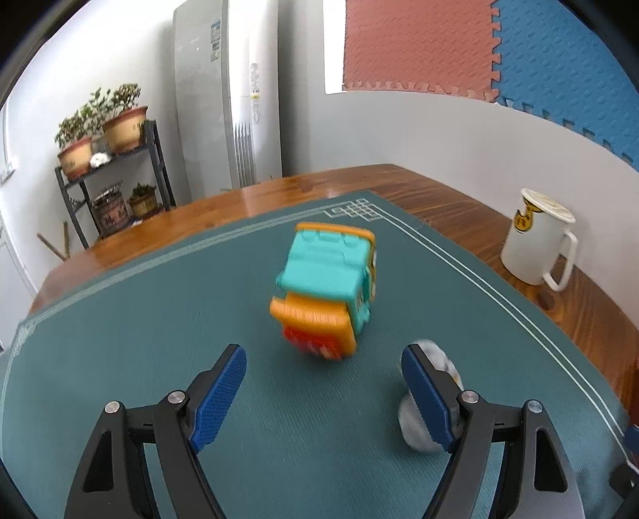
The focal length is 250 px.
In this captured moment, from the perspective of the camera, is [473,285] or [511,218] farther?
[511,218]

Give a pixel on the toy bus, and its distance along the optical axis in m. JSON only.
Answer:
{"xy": [325, 287], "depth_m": 0.138}

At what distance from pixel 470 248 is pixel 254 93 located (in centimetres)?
103.1

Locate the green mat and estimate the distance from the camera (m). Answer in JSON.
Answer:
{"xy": [160, 319], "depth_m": 0.209}

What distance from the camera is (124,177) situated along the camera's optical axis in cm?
93.3

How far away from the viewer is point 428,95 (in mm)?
422

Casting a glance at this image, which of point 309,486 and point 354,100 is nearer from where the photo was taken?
point 309,486

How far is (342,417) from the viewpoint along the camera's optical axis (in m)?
0.14

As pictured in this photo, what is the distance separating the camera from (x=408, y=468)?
11.0 centimetres

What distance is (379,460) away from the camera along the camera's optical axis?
11.7cm

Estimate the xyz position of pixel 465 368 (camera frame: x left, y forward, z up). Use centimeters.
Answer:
(-11.4, 16.0, -7.1)

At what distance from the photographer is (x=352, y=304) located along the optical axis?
0.14 m

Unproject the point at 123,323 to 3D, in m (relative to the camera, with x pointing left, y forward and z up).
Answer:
(0.220, 0.202, -0.050)

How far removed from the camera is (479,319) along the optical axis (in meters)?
0.20

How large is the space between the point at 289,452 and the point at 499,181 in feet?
1.79

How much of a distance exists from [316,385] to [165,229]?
0.38 m

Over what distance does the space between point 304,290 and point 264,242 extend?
0.19m

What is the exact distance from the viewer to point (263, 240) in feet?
1.02

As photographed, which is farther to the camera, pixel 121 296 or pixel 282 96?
pixel 282 96
